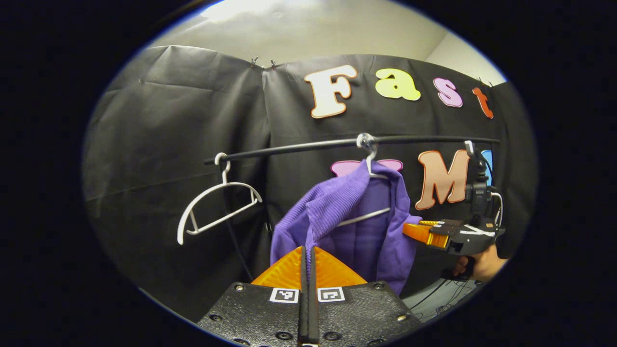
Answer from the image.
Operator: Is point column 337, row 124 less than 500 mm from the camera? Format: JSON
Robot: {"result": false}
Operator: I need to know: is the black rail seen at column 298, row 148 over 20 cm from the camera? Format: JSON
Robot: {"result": true}
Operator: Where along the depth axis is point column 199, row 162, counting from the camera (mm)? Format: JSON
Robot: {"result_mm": 419}
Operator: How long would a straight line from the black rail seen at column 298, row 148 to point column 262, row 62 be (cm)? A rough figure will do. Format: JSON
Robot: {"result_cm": 89}
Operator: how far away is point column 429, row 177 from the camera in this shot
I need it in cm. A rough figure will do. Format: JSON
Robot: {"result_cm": 51}
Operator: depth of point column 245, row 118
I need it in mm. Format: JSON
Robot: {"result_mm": 605}
